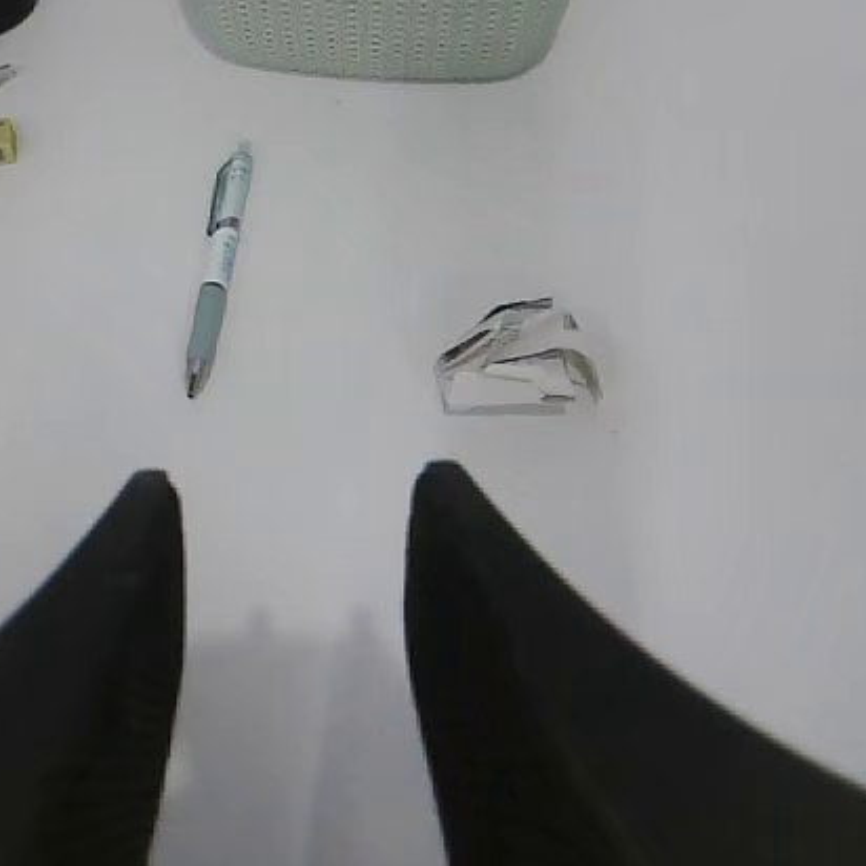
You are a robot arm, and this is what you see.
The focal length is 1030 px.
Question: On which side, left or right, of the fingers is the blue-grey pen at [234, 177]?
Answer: Going by the photo, left.

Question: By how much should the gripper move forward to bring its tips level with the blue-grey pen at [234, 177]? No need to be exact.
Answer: The blue-grey pen at [234, 177] is 0.36 metres ahead.

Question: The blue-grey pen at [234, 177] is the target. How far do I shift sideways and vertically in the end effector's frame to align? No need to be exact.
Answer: It's 0.02 metres to the left and 0.06 metres down.

